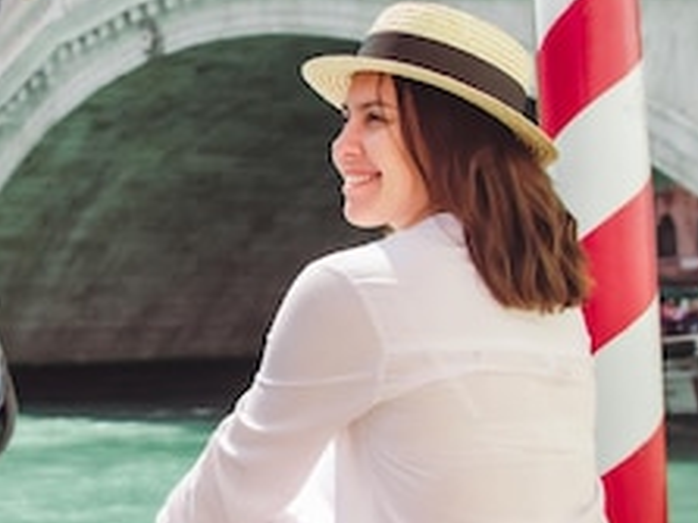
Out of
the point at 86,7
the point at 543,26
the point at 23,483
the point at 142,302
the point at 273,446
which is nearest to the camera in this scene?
the point at 273,446

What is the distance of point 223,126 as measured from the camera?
35.0ft

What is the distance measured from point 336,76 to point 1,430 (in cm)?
356

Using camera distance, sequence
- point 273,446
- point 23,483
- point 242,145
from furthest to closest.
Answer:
point 242,145, point 23,483, point 273,446

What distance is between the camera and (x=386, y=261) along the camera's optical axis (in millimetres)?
1091

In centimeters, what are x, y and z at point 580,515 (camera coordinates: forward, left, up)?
(115, -19, -21)

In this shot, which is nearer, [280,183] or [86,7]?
[86,7]

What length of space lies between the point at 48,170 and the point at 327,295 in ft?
32.6

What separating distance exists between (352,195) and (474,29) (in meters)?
0.18

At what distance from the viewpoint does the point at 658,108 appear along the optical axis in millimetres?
5718

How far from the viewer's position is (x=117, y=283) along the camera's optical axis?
13271mm

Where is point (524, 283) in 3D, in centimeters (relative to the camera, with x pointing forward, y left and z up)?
(113, -14, -2)

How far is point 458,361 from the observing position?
109 cm

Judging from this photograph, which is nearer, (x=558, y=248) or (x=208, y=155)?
(x=558, y=248)

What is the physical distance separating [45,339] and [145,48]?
213 inches

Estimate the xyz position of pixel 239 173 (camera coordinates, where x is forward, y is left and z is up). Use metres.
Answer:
(11.88, 0.99, 0.79)

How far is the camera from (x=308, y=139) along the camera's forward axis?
458 inches

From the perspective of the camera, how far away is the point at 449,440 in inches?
42.8

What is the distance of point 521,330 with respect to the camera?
1.14 meters

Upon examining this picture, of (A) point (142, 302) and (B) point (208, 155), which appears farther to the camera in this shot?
(A) point (142, 302)

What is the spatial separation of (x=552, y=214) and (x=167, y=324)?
44.0 feet

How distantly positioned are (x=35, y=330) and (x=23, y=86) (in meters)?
3.88

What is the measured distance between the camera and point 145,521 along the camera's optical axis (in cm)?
538
